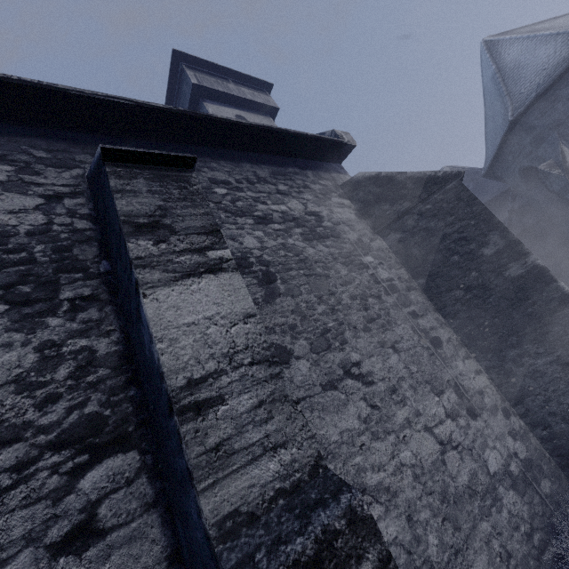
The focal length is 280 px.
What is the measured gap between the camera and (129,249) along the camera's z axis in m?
1.69

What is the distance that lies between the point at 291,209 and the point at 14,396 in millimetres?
3842

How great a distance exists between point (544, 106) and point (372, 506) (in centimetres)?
1259

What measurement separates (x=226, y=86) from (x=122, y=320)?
11.8m

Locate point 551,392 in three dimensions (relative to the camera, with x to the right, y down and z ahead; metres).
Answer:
(3.63, 1.47, 3.87)

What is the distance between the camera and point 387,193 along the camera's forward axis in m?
5.31

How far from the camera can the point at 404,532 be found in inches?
96.6

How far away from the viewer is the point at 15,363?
202 centimetres

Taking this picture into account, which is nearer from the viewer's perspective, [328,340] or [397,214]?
[328,340]

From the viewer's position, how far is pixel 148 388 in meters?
1.90

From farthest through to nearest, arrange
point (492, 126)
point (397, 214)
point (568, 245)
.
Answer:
1. point (492, 126)
2. point (568, 245)
3. point (397, 214)

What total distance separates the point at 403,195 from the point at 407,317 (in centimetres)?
235

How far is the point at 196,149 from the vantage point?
4469mm

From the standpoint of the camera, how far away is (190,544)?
4.84 feet

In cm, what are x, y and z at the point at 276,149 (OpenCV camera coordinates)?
(-14, -252, 532)

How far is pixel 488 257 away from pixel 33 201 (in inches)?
233

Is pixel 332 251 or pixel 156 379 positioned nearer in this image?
pixel 156 379

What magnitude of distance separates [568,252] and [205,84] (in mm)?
14588

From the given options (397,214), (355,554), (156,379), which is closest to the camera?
(355,554)

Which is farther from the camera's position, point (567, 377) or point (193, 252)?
point (567, 377)

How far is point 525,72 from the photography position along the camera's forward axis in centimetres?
989

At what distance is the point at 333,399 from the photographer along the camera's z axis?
2.91 meters

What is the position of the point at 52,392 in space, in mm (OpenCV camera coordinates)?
(-1639, 765, 2014)
